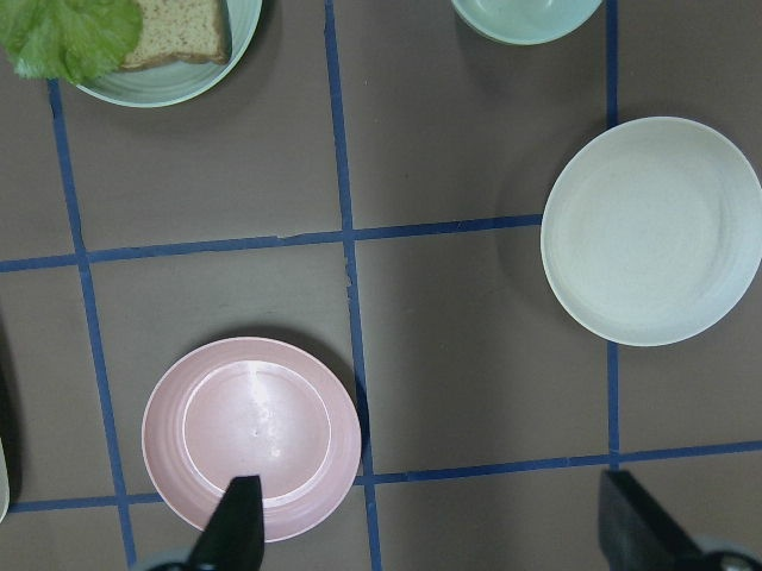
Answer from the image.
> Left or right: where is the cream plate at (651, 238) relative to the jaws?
Right
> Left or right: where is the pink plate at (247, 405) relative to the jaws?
Left
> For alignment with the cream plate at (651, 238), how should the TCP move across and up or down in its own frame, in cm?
Right: 23.3 centimeters, then up: 6.6 centimeters
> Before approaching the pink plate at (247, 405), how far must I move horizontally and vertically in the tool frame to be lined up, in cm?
Left: 14.4 centimeters, then down: 9.4 centimeters
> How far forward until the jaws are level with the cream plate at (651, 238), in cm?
~35.2 centimeters
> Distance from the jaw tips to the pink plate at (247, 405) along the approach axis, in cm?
~36.1 centimeters
